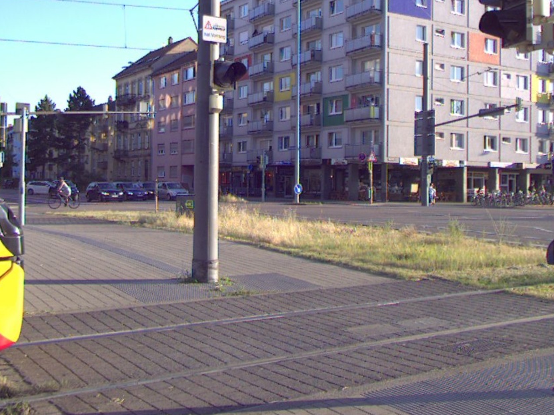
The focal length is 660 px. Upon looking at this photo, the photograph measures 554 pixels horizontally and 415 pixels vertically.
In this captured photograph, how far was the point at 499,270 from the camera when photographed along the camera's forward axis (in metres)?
10.8

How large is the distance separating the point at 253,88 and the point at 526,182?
2749 centimetres

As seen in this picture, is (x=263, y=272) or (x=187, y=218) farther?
(x=187, y=218)

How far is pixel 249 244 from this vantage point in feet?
41.9

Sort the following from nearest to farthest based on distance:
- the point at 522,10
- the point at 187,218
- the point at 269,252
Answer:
the point at 522,10 → the point at 269,252 → the point at 187,218

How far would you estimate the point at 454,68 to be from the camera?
59127mm

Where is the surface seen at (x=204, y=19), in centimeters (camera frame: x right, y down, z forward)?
(-101, -250, 891)

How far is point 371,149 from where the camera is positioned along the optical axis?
51730 millimetres

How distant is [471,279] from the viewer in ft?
32.8

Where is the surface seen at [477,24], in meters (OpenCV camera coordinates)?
(1.42, -1.26, 4.79)

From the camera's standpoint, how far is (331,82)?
189ft

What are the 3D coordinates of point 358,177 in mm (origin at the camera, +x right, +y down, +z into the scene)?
(7131, -2624, 59632)

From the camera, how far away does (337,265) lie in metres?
10.7

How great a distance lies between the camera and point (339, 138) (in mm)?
56847

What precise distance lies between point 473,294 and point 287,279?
238cm

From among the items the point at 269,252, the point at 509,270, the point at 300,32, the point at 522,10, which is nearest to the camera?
the point at 522,10

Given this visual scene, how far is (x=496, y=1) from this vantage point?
489 centimetres

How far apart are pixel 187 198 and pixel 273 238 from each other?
22.3 ft

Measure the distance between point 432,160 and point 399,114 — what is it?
8148mm

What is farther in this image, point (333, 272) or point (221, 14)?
point (333, 272)

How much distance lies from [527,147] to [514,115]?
3366mm

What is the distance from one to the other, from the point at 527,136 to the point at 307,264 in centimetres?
5843

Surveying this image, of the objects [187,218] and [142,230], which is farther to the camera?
[187,218]
